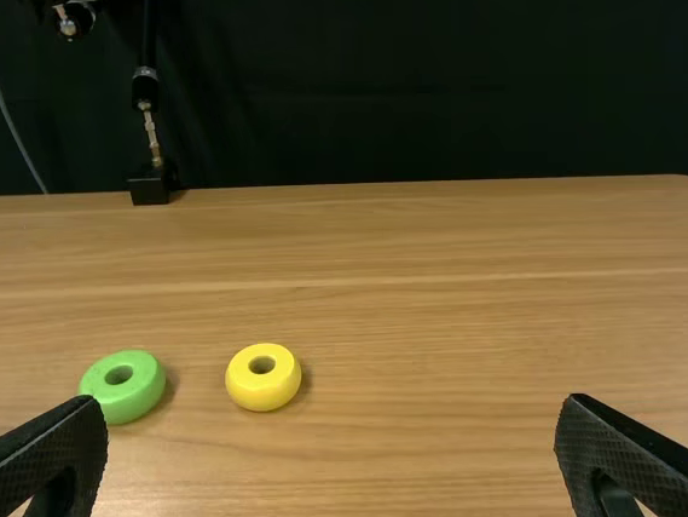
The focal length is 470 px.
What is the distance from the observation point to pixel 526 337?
35.7cm

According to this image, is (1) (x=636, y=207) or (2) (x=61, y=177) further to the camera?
(2) (x=61, y=177)

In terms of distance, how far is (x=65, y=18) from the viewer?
1.536 ft

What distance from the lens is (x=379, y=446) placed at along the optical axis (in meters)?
0.28

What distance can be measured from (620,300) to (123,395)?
0.39 m

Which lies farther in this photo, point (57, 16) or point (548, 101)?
point (548, 101)

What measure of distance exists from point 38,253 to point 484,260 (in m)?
0.46

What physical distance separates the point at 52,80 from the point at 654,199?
2.650 ft

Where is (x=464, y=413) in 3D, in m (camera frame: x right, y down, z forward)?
(0.076, 0.097, 0.298)

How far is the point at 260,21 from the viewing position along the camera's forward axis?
626 millimetres

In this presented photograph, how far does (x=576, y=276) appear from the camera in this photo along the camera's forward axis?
1.399ft

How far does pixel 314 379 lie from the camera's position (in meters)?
0.32

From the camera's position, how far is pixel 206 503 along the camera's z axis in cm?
24.8

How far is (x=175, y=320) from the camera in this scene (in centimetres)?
38.2

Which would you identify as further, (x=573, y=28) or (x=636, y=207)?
(x=573, y=28)

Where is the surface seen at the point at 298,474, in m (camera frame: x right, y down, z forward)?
(-0.026, 0.120, 0.262)

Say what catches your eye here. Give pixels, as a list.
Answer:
- yellow ring [264,375]

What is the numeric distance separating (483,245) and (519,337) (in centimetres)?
14.0
